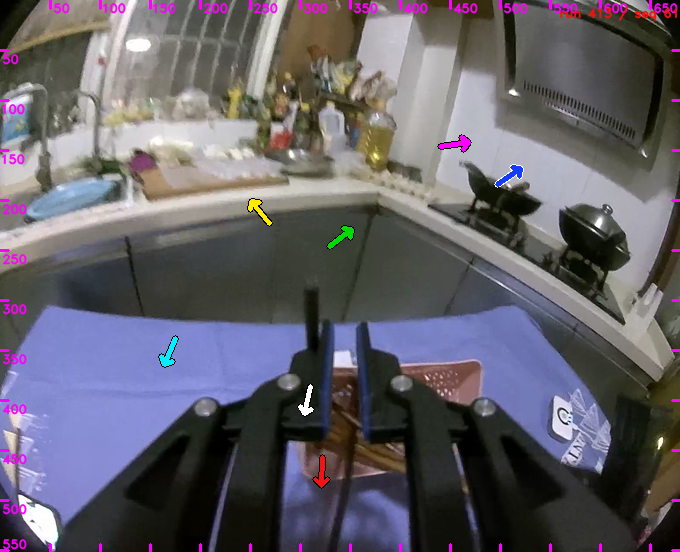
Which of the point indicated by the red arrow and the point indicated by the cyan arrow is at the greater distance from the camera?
The point indicated by the cyan arrow.
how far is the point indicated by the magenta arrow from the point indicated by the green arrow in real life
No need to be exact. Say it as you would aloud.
Seven hundred sixty-five millimetres.
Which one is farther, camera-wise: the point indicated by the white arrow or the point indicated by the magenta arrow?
The point indicated by the magenta arrow.
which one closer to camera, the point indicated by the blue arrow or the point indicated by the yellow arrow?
The point indicated by the yellow arrow.
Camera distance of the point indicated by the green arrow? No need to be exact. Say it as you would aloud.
Eight hundred eighty-one millimetres.
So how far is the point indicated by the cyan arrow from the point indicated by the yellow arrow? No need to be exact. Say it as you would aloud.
Three hundred ninety-five millimetres.
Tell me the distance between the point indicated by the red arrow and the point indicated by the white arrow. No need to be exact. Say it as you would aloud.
Two hundred twenty-eight millimetres.
